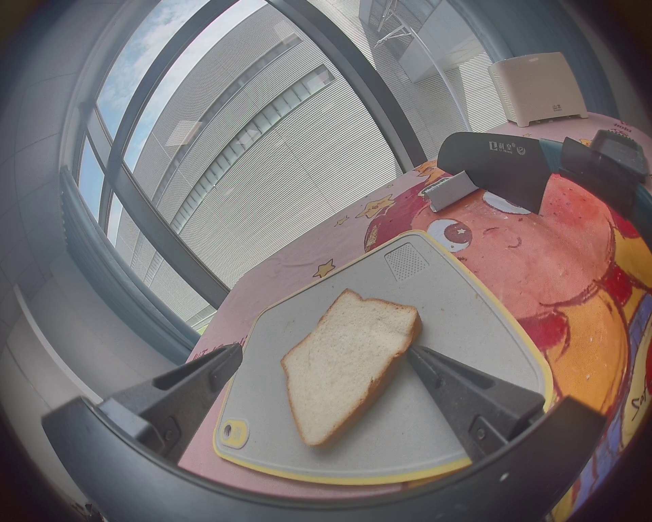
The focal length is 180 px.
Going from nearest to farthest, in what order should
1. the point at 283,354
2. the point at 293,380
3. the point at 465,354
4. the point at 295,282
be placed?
the point at 465,354 < the point at 293,380 < the point at 283,354 < the point at 295,282

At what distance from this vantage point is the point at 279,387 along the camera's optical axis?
0.379 ft

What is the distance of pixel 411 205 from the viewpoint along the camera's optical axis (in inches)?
9.14

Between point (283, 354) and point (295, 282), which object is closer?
point (283, 354)

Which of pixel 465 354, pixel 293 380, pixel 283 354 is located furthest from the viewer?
pixel 283 354

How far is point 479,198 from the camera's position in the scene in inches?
5.71

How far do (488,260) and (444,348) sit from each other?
72 mm

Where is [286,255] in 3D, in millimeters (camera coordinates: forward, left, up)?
(414, 91, 10)

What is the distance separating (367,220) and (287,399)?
0.265 m

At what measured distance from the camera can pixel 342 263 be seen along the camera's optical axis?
0.222m

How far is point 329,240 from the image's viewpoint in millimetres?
317

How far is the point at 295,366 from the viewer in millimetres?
121

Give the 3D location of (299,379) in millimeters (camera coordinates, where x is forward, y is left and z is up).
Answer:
(110, 18, -83)

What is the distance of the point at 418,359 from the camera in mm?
75

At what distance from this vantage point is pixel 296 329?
164 mm

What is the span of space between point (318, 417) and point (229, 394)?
4.53 inches

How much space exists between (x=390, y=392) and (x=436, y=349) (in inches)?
1.28

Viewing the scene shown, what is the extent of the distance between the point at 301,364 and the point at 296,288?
13.2 cm

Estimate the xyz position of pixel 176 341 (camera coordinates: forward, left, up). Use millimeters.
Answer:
(1123, 1227, -677)

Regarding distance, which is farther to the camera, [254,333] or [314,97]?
[314,97]

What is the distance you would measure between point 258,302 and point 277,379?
0.599ft

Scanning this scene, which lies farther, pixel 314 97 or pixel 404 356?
pixel 314 97

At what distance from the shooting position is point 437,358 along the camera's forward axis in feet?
0.223
